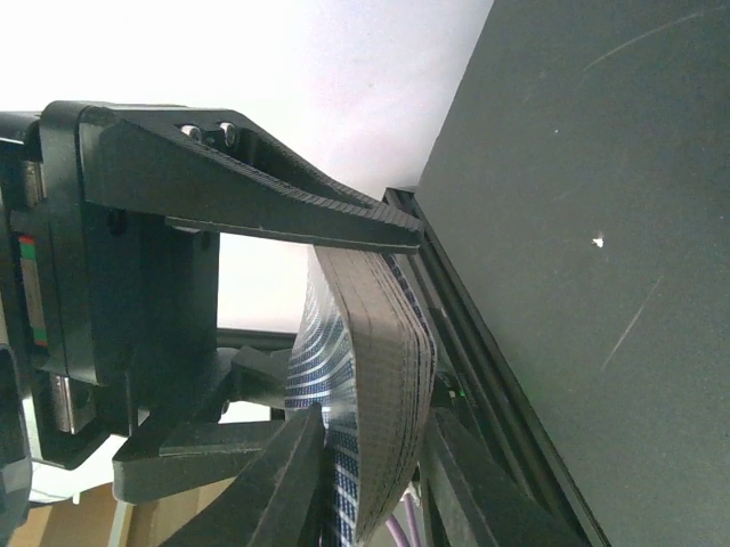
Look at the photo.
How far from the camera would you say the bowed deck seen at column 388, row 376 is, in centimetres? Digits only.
8.3
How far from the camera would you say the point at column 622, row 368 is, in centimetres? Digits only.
23.4
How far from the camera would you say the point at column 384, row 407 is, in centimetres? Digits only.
8.3
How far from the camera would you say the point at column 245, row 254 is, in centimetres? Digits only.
60.8
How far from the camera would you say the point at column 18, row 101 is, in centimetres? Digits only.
44.2
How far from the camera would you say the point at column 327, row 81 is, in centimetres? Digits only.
48.5
